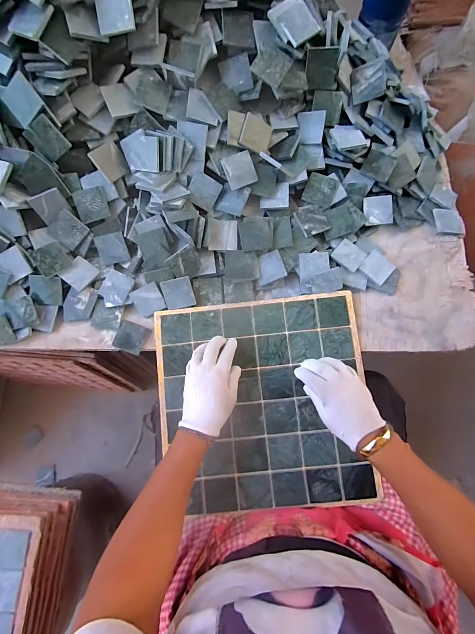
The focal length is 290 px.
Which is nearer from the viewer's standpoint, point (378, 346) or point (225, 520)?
point (225, 520)

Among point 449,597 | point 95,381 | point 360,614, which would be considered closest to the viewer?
point 360,614

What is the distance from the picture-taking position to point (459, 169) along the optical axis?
782mm

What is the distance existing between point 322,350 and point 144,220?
36.3 cm

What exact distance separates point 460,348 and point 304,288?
0.863ft

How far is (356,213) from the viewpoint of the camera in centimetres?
51.3

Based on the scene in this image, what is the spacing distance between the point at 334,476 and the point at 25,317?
577mm

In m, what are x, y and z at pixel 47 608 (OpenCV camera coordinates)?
(-0.298, 0.456, 0.462)

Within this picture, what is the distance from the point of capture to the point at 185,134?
0.468 meters

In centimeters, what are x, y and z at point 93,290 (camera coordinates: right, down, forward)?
(-26.0, -4.7, 53.0)

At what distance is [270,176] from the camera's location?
50.4cm

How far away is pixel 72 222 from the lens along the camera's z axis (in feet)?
1.643

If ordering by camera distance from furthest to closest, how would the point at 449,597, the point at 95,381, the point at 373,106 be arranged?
1. the point at 95,381
2. the point at 373,106
3. the point at 449,597

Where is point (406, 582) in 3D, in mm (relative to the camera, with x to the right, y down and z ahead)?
(216, 338, 376)

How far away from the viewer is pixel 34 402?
1074 millimetres

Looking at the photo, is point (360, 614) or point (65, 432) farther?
point (65, 432)

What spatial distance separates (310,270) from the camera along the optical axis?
19.53 inches

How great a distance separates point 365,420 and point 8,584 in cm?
57.1

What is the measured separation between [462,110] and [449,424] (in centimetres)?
85.7

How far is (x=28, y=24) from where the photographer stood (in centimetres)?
38.5

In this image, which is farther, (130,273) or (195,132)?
(130,273)

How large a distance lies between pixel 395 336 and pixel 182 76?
1.724 ft

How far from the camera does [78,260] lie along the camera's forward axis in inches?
20.77
